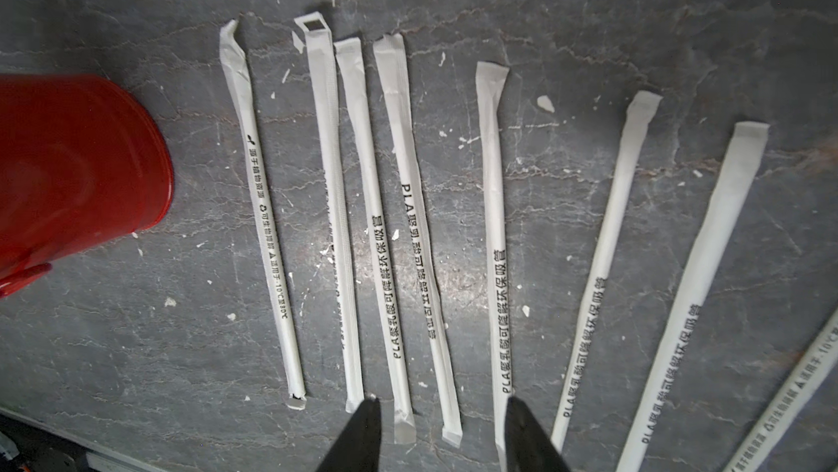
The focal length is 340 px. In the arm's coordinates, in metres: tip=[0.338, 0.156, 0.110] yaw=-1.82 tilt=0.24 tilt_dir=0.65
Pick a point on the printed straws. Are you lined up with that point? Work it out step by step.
Printed straws: at (496, 233)
Where the gripper would land: (482, 260)
Gap right in the picture: about 0.007 m
Gap up in the picture: about 0.017 m
Picture right, in the arm's axes = (cos(yaw), sin(yaw)) = (cos(-1.82), sin(-1.82)) = (-0.247, -0.969)
Picture up, in the arm's axes = (-sin(yaw), cos(yaw)) = (0.969, -0.247)
Move = gap right * picture right + gap up * picture up = 0.007 * (-0.247, -0.969) + 0.017 * (0.969, -0.247) = (0.015, -0.011) m
Goal = tip + move = (0.338, 0.156) + (0.015, -0.011) = (0.353, 0.145) m
Distance to move = sqrt(0.015^2 + (-0.011)^2) = 0.019 m
Lined up (within 0.02 m)? 0.019 < 0.02, so yes
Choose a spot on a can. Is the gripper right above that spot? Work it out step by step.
Can: at (61, 170)
Where the gripper would land: (482, 260)
Gap right in the picture: about -0.197 m
Gap up in the picture: about 0.049 m
Picture right, in the arm's axes = (cos(yaw), sin(yaw)) = (cos(-1.82), sin(-1.82)) = (-0.247, -0.969)
Picture up, in the arm's axes = (-sin(yaw), cos(yaw)) = (0.969, -0.247)
Move = gap right * picture right + gap up * picture up = -0.197 * (-0.247, -0.969) + 0.049 * (0.969, -0.247) = (0.096, 0.179) m
Goal = tip + move = (0.338, 0.156) + (0.096, 0.179) = (0.434, 0.335) m
Distance to move = sqrt(0.096^2 + 0.179^2) = 0.203 m
Lined up (within 0.02 m)? 0.203 >= 0.02, so no
